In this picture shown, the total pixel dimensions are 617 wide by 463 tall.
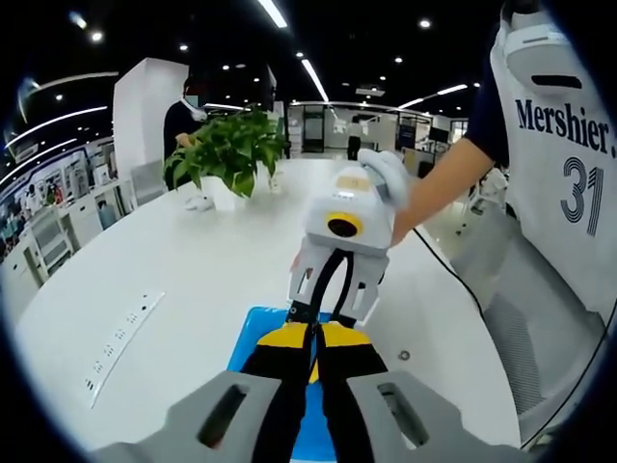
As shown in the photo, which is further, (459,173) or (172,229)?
(172,229)

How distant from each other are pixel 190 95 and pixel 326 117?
529.2 cm

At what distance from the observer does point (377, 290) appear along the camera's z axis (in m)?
0.173

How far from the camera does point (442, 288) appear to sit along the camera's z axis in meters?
0.317

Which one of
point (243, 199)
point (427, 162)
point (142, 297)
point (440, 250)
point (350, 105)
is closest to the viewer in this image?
point (142, 297)

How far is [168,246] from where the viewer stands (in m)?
0.442

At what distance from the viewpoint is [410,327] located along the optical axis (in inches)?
9.97

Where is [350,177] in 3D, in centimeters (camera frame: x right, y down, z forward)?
(3.1, -4.5, 15.7)

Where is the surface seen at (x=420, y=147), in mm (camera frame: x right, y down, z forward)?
(3280, -2570, 5105)

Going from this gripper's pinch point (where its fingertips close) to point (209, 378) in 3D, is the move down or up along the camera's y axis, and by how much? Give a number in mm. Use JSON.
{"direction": "down", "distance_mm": 121}

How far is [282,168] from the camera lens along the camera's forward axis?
4.448 feet

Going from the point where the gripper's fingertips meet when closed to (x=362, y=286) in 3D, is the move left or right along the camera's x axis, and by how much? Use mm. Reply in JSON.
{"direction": "right", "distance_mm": 43}

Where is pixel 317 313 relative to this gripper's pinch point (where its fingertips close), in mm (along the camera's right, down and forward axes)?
(2, 16, 62)

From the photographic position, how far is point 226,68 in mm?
2847

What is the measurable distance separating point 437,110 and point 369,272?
696.4cm

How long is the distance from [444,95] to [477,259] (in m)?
5.743

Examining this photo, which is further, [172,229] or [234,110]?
[234,110]

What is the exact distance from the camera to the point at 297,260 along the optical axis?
0.197m

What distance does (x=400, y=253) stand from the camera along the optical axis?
43.0 centimetres

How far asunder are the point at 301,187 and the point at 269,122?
0.352 m

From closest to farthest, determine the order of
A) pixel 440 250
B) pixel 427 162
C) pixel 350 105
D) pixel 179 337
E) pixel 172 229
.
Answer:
pixel 179 337
pixel 440 250
pixel 172 229
pixel 427 162
pixel 350 105

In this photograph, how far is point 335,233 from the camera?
0.545 ft

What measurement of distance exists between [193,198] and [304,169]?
0.805 m

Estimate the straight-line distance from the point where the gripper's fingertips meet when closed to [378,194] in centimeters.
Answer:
10.7

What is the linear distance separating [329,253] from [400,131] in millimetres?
6516

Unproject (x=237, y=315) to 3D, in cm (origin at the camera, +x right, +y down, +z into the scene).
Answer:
(-11.3, 12.7, 27.7)

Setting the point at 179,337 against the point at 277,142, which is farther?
the point at 277,142
